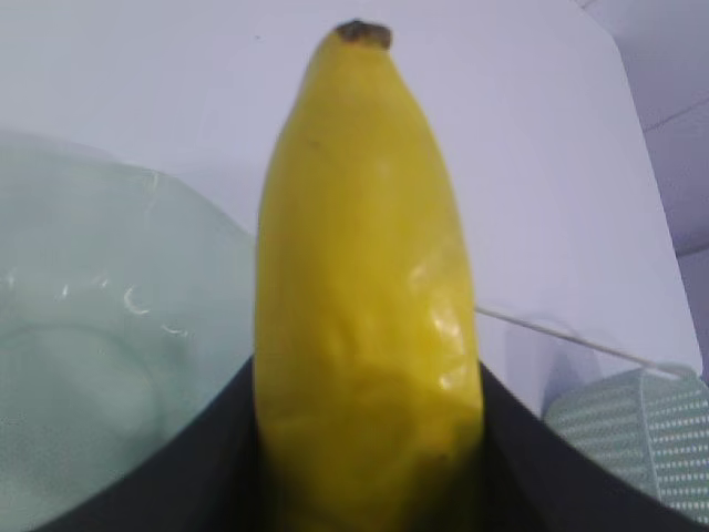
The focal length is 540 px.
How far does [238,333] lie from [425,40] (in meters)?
0.388

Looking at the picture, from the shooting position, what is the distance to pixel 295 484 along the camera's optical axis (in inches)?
3.23

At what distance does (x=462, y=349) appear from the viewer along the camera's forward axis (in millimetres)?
84

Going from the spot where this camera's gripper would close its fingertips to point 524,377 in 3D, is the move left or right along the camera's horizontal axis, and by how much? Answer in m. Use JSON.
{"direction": "right", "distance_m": 0.144}

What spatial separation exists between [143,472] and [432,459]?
0.133ft

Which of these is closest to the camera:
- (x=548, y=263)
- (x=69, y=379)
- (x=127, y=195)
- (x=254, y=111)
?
(x=69, y=379)

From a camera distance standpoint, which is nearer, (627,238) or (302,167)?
(302,167)

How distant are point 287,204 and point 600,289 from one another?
24.05 inches

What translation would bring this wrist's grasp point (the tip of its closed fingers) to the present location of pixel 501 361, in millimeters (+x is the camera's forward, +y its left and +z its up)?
(339, -121, -65)

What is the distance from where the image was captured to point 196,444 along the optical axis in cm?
8.2

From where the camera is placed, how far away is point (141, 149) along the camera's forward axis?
306mm

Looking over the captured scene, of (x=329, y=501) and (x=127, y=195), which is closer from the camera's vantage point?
(x=329, y=501)

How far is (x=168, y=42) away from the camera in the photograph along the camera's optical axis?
34.6cm

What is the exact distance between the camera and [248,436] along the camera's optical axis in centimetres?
8.8

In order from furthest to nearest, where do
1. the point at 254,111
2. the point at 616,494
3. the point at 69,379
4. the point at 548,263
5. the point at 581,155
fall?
the point at 581,155 > the point at 548,263 > the point at 254,111 > the point at 69,379 > the point at 616,494

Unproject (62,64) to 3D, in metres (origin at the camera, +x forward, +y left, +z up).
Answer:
(0.294, 0.156, 0.098)

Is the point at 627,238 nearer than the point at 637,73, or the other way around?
the point at 627,238

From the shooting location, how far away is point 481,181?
53.2cm

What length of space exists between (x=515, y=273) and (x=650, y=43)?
697mm

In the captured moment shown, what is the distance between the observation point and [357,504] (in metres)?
0.079

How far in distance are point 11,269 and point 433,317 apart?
0.745 ft

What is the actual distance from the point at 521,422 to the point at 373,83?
59 mm

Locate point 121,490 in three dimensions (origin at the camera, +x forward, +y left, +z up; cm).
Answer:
(7.0, 3.0, -3.1)

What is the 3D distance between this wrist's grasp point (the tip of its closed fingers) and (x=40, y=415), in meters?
0.181

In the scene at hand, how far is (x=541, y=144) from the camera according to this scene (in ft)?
2.112

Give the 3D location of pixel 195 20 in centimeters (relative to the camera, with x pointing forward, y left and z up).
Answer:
(36.6, 10.6, 15.1)

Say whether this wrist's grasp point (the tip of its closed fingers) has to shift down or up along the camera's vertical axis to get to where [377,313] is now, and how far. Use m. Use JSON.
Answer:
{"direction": "up", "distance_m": 0.022}
